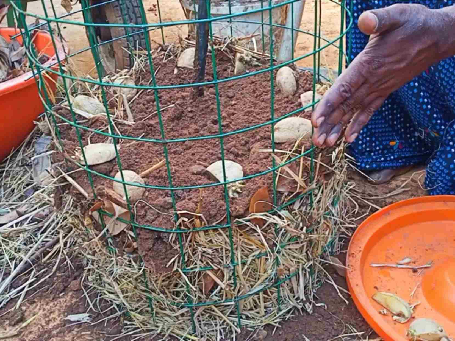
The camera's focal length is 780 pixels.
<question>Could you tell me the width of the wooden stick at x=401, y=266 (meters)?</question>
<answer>0.005</answer>
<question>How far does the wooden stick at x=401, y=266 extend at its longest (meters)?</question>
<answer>0.072</answer>
